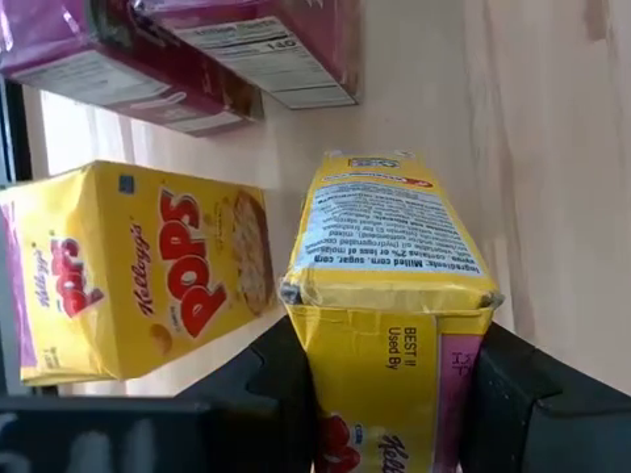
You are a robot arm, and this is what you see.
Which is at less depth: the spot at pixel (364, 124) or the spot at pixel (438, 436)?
That's the spot at pixel (438, 436).
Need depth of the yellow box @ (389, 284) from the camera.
2.8 inches.
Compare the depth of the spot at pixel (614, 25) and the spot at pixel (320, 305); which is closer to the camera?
The spot at pixel (320, 305) is closer to the camera.
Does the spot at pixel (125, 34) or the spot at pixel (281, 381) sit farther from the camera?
The spot at pixel (125, 34) is more distant.
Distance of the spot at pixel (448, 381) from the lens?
Roughly 2.9 inches.
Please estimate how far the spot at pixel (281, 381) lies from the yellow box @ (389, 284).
Somewhere around 0.9 inches.
